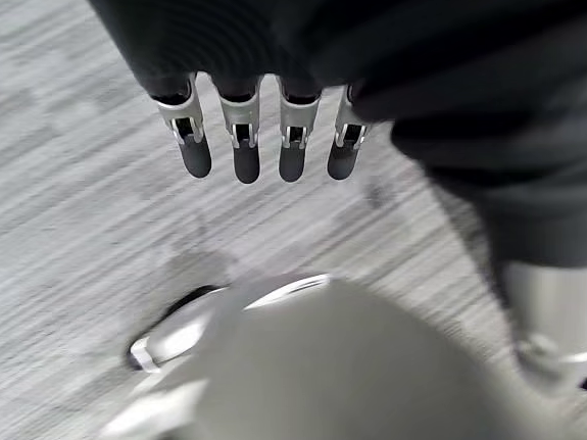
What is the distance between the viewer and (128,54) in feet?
0.262

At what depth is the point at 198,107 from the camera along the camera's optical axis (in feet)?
0.425

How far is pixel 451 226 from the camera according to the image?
64.4 centimetres

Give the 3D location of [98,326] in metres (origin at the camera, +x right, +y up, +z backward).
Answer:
(-0.342, -0.187, -0.531)

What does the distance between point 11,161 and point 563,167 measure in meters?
0.731

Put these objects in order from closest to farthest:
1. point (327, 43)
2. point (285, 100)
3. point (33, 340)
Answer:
point (327, 43) < point (285, 100) < point (33, 340)

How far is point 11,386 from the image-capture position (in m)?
0.502

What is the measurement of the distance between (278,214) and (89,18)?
1.622 feet

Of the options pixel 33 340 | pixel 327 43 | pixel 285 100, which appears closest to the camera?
pixel 327 43

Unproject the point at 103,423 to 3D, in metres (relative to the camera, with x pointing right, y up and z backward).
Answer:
(-0.331, -0.354, -0.514)

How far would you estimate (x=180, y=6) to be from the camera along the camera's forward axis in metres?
0.065

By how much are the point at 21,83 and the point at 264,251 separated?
1.724 ft

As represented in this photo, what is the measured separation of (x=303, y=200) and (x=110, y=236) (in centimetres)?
35.4

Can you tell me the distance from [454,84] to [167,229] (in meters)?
0.564

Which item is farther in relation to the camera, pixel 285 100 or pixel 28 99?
pixel 28 99

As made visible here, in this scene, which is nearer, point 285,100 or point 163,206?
point 285,100

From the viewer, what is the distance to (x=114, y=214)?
55.2 centimetres

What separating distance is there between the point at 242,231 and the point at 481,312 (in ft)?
1.673

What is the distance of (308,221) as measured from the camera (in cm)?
60.2

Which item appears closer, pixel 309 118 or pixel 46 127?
pixel 309 118

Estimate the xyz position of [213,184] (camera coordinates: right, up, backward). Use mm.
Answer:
(-147, 65, -584)

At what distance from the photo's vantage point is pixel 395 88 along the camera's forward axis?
0.075 m

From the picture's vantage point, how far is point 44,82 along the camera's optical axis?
1.857ft
